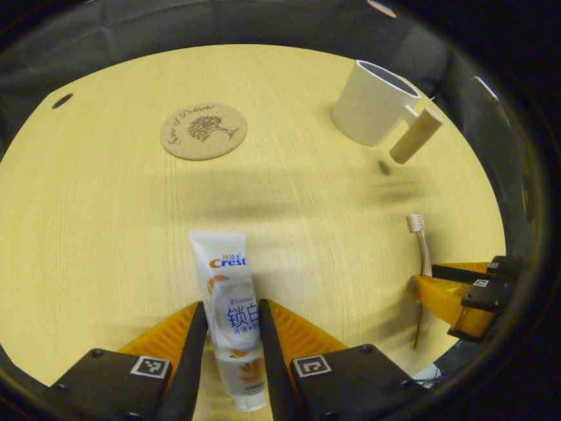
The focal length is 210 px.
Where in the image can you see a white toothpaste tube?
[224, 273]

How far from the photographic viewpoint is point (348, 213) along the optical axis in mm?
201

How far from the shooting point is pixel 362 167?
0.755 feet

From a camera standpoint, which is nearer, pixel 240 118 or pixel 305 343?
pixel 305 343

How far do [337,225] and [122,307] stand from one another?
219 millimetres

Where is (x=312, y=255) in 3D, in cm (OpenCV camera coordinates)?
(3.0, 4.5, 17.7)

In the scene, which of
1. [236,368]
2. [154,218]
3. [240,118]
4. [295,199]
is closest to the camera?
[236,368]

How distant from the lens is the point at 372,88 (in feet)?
0.557

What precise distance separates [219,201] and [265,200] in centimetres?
4.2

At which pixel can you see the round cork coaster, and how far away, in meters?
(204,131), 0.203 meters

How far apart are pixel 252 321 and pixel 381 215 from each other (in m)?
0.177

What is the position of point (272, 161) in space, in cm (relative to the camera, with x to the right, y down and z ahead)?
(-0.7, -5.7, 20.5)

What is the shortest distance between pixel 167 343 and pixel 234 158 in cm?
18.8

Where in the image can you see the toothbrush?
(421,241)

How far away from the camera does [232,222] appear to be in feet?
0.566

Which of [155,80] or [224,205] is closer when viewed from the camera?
[224,205]

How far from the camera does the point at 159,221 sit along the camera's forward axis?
0.158 m

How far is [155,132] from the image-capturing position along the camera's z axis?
19.3 cm

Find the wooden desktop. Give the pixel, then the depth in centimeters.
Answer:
[90,228], 13.7 centimeters

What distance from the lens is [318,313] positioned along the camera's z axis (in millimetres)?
159

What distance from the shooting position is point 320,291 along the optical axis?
16.7 centimetres
